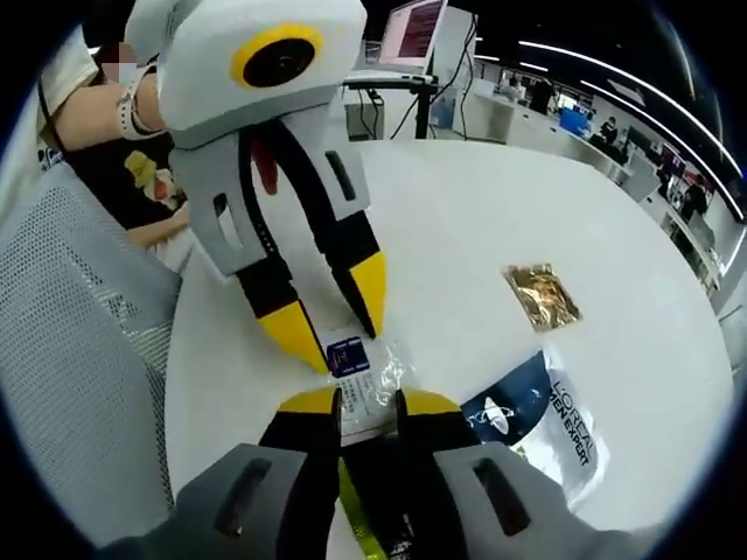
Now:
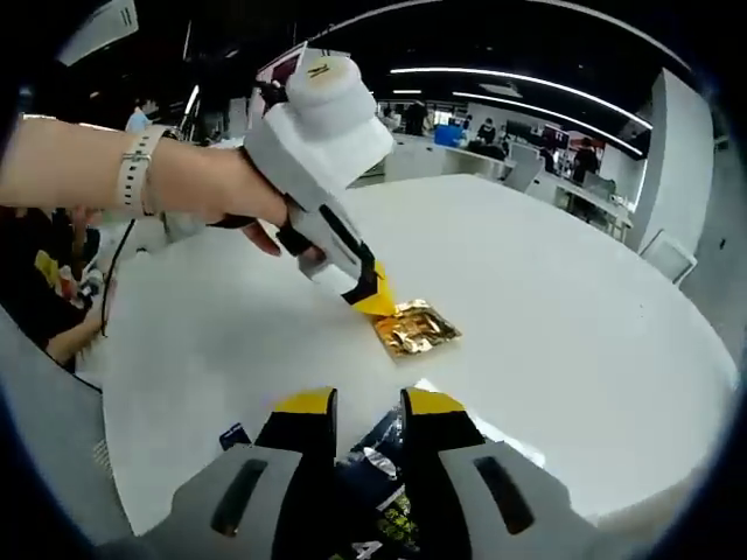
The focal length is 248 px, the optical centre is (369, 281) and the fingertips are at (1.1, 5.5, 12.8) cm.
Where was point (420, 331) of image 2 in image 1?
[554, 302]
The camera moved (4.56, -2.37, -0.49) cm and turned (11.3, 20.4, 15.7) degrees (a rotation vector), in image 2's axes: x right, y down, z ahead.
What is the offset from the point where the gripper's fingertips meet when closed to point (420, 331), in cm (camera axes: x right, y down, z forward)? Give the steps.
In image 1: (554, 302)
Lens distortion: too large to triangulate
Depth by eye ≈ 20.9 cm
Right of the camera ≈ 4.4 cm
Down from the camera ≈ 4.4 cm
From the fingertips = (right, down, depth) − fingertips = (4.4, 4.4, 20.9) − (1.1, 5.5, 12.8) = (3.3, -1.1, 8.1) cm
Between the fingers? no
